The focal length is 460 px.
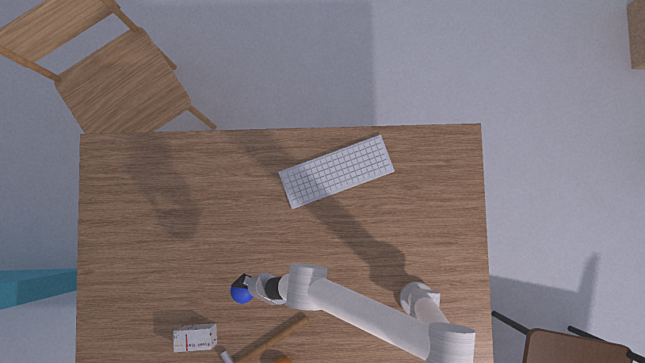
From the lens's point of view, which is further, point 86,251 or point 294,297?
point 86,251

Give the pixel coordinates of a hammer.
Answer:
(258,349)

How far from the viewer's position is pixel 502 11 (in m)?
2.392

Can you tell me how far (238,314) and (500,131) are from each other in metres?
1.608

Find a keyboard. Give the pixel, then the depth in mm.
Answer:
(336, 171), 1500 mm

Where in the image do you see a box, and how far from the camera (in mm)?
[195, 338], 1400 mm

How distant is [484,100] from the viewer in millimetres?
2350

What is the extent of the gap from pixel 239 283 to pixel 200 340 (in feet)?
1.284

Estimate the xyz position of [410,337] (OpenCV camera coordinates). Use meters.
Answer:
(0.162, 0.284, 0.833)

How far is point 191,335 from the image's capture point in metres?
1.401

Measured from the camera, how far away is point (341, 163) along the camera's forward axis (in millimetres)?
1502

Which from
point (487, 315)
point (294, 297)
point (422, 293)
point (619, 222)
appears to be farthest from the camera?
point (619, 222)

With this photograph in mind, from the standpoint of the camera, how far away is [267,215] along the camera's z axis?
1.507 metres

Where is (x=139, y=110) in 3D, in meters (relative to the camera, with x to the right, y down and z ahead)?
(-0.753, -0.293, 1.921)

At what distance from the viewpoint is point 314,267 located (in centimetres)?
100.0

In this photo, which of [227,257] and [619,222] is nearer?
[227,257]

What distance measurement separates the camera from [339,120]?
2.362 m

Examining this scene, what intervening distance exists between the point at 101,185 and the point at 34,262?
1147 mm

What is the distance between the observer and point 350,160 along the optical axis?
150.2cm

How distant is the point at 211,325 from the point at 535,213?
66.01 inches
